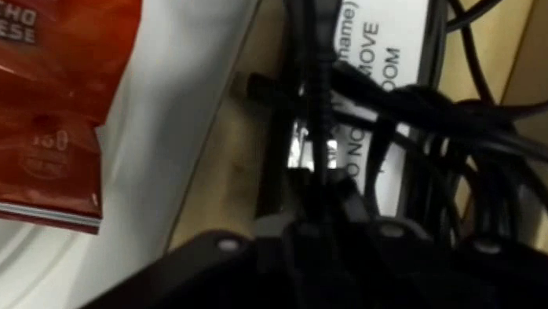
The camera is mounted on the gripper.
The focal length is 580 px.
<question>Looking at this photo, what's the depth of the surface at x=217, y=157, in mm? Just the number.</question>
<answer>225</answer>
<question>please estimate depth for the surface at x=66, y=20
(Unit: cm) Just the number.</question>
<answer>17.1</answer>
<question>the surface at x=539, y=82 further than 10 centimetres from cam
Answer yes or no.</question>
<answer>Yes.</answer>
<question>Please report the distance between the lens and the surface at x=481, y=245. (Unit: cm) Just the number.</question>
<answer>12.7</answer>
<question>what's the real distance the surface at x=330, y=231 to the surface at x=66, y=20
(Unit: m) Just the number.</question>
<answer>0.104</answer>
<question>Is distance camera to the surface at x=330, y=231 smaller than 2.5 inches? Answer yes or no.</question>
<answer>No.</answer>
